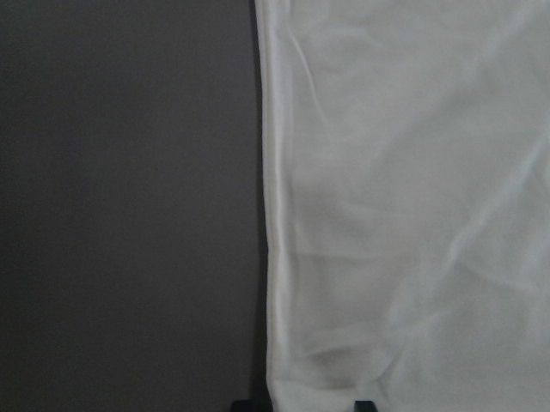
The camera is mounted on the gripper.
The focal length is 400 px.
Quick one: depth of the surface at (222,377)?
0.156 m
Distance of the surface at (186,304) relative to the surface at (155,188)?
0.048 m
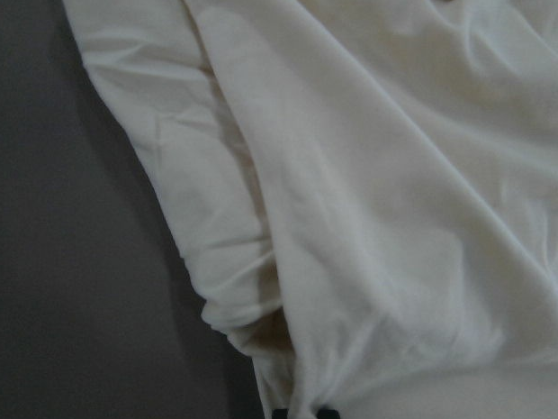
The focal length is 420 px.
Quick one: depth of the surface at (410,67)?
0.176 m
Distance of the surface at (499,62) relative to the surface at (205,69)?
0.123 m
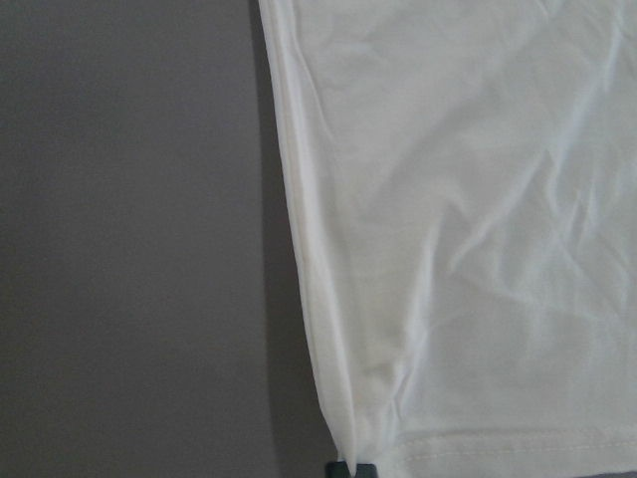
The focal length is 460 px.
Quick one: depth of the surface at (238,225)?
0.187 m
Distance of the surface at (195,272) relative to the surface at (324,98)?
0.089 m
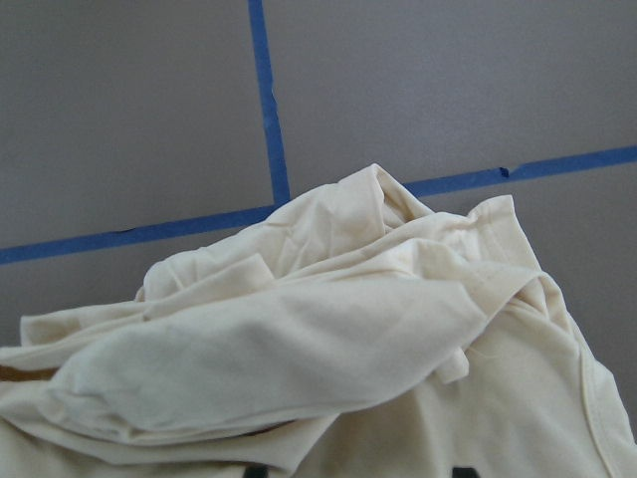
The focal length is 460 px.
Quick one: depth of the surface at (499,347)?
0.210 m
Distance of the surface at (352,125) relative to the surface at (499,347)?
0.153 m
